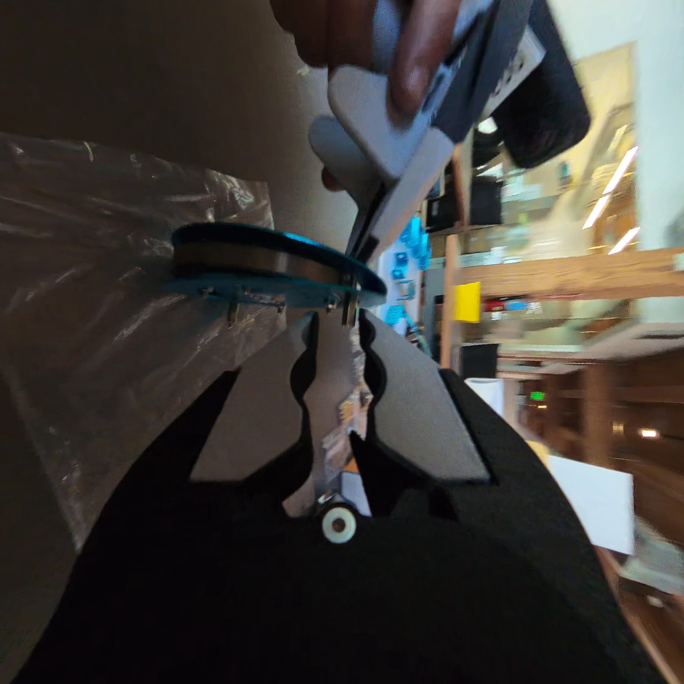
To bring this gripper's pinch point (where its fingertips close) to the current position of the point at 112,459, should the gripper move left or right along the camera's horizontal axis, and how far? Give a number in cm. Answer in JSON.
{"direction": "left", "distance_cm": 11.5}

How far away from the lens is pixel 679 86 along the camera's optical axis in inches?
131.04

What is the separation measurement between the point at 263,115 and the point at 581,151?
548.7 centimetres

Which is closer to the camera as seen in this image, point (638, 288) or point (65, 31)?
point (65, 31)

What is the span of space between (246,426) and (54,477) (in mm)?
120

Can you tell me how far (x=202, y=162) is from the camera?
187 millimetres

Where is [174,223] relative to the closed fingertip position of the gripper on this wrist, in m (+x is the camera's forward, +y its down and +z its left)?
(0.020, -0.056, 0.099)

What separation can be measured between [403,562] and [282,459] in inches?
1.29

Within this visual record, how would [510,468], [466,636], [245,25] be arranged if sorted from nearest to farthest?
[466,636], [510,468], [245,25]

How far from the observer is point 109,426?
0.472 feet

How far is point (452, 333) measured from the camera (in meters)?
1.411

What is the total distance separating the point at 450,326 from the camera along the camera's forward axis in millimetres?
1321

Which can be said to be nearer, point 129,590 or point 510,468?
point 129,590

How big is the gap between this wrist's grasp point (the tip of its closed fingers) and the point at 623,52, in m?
6.246

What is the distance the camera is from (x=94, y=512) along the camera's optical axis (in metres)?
0.139

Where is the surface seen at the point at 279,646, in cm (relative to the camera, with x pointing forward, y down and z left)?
(3.9, 4.1, 0.8)

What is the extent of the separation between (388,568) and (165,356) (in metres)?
0.168

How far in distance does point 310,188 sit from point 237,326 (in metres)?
0.176

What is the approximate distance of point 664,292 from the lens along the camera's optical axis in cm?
210.8

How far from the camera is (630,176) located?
11.707ft

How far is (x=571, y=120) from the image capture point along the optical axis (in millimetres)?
168

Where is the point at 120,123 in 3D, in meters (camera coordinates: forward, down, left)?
(0.146, -0.111, 0.113)

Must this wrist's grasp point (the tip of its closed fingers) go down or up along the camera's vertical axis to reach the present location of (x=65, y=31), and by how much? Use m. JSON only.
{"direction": "up", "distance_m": 0.122}

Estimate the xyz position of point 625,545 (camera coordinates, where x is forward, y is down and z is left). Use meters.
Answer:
(0.951, 0.676, -0.938)

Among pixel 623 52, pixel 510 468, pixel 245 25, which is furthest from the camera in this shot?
pixel 623 52

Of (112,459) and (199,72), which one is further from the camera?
(199,72)

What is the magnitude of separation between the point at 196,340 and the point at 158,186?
91mm
